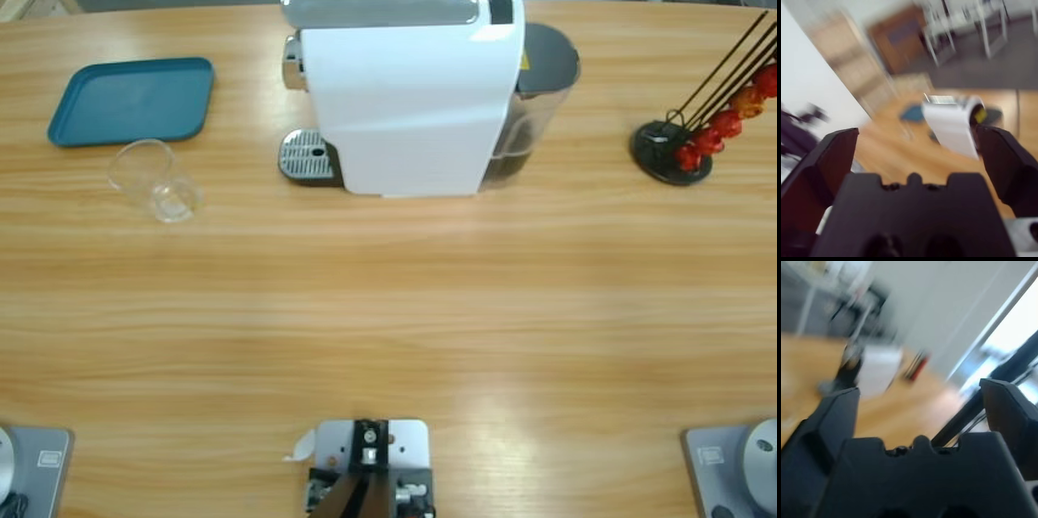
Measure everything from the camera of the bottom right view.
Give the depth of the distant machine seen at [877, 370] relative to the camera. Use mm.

621

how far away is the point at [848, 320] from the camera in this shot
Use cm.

285.3

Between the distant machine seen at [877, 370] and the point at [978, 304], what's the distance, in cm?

241.6

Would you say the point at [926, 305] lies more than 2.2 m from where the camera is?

Yes.

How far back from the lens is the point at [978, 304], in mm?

2460

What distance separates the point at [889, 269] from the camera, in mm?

3053

